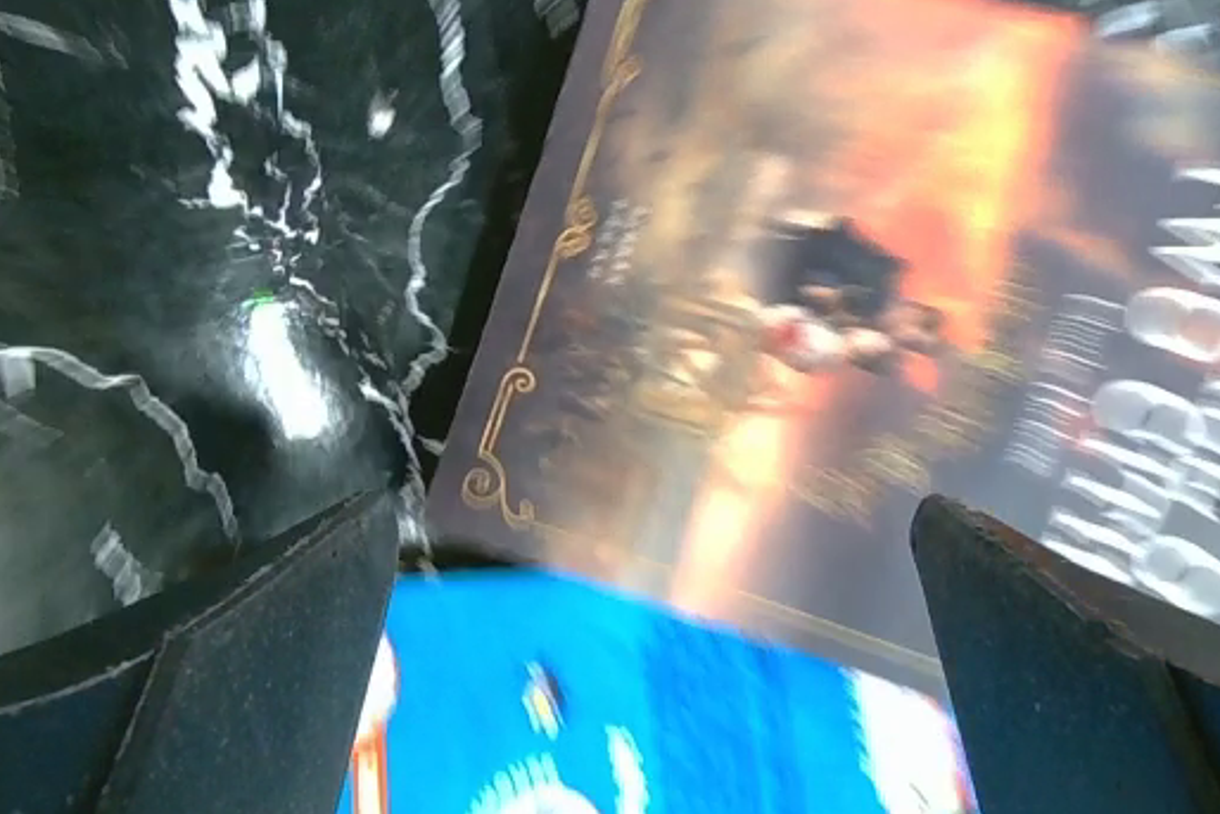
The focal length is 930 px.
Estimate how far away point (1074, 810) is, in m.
0.09
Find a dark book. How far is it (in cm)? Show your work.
Location: (874, 238)
Endpoints: (897, 676), (1086, 34)
Size in pixels = √((1086 - 897)² + (676 - 34)²) = 669 px
Physical size ≈ 14.4 cm
Depth = focal length · physical size / size in pixels = 930 · 14.4 / 669 = 20.0 cm
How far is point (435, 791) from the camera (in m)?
0.18
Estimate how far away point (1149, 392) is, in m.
0.19
